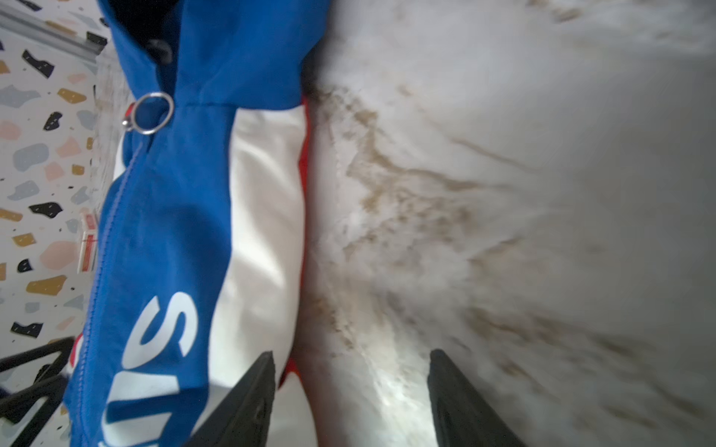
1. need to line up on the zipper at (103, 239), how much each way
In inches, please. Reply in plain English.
Roughly 5.2 inches to the left and 0.8 inches up.
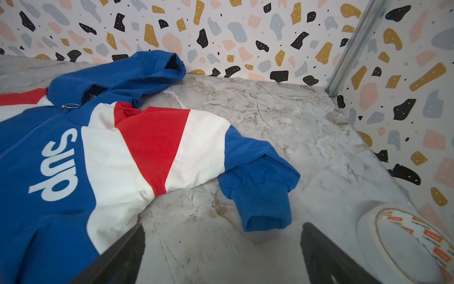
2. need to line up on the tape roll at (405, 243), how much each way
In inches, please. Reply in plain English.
Roughly 8.4 inches to the right and 3.8 inches down.
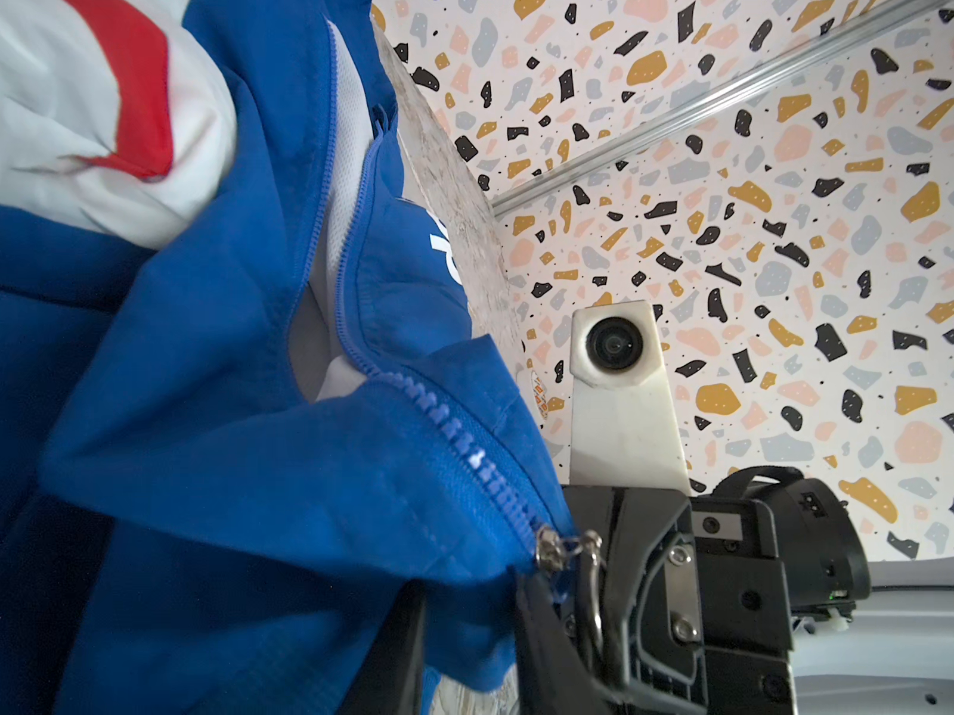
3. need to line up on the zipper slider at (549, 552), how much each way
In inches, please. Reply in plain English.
Roughly 0.8 inches to the right and 0.5 inches up.
